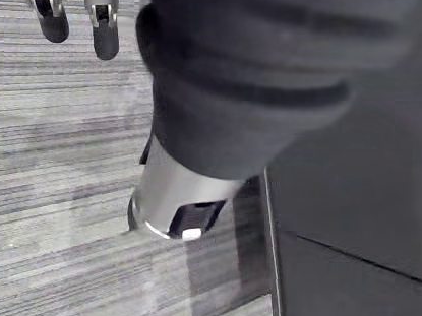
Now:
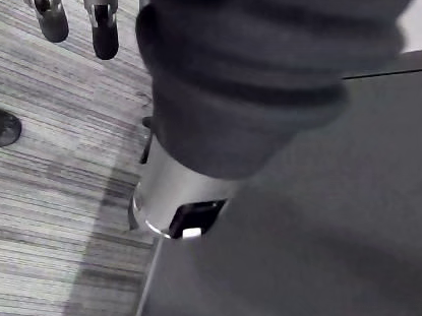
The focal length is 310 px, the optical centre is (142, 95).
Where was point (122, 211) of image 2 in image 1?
hidden
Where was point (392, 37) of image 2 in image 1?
on the gripper
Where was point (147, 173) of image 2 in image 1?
on the gripper
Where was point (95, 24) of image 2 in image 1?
on the gripper
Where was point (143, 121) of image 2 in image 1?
hidden
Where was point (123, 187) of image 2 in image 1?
hidden
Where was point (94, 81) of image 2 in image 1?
hidden
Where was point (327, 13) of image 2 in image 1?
on the gripper
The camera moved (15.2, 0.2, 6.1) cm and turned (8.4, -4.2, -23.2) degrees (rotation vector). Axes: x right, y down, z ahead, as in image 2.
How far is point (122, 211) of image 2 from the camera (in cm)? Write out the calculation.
Match in image 1: hidden, so can't triangulate
Estimated depth: about 65.8 cm
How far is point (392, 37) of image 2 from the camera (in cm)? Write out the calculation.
Match in image 1: it moves with the camera, so can't triangulate
Estimated depth: about 5.5 cm
